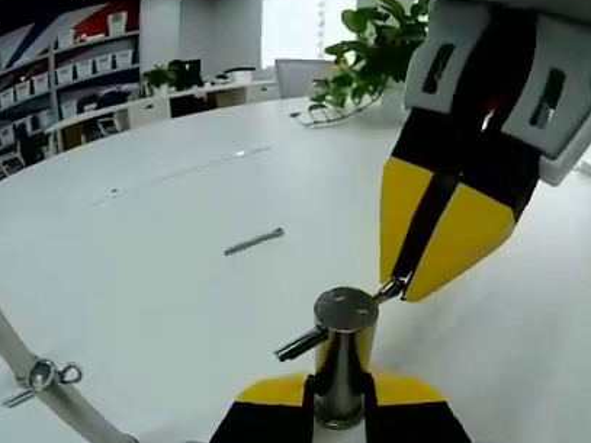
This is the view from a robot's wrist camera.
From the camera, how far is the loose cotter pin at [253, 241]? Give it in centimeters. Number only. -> 24.0
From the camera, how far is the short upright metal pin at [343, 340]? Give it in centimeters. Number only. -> 8.5
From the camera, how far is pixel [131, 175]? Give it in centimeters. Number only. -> 42.5
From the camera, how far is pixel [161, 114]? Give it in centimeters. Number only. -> 260.1
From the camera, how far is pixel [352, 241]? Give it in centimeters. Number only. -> 23.8
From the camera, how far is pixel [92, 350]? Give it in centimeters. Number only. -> 14.3
